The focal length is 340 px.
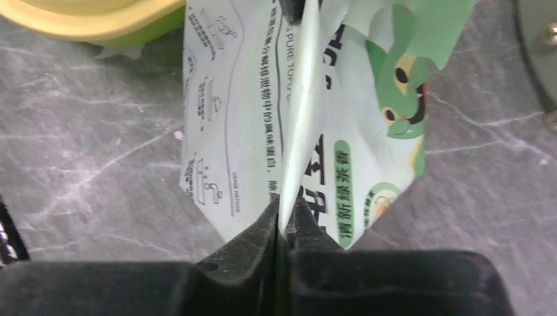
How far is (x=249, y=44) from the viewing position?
0.181 m

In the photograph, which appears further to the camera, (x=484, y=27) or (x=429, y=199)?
(x=484, y=27)

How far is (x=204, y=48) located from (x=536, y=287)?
37.5 centimetres

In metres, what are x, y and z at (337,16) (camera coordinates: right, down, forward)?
(0.028, -0.066, 0.160)

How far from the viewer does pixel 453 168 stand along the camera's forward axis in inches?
12.65

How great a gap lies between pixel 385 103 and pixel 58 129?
0.813 feet

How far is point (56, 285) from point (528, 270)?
40.6cm

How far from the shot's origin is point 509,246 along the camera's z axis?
12.64 inches

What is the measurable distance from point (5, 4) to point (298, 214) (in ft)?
0.676

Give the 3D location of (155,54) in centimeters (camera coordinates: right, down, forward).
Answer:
(-10.2, -8.6, 29.4)

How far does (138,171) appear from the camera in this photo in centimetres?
28.3

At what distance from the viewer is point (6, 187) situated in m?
0.270

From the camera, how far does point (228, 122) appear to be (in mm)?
181

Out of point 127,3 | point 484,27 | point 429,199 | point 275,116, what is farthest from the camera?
point 484,27

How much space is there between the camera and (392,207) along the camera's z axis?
30.9 centimetres

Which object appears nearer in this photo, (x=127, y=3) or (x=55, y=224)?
(x=127, y=3)

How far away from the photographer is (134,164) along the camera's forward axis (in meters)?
0.283

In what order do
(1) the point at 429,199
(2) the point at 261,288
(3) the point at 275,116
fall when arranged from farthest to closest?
(1) the point at 429,199 > (3) the point at 275,116 > (2) the point at 261,288

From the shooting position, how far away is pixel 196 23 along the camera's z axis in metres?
0.210

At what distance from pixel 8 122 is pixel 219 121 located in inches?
7.64

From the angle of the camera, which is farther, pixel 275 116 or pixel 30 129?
pixel 30 129

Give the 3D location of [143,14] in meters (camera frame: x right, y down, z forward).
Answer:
(-0.081, -0.086, 0.212)

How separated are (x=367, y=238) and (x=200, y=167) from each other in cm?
17.8
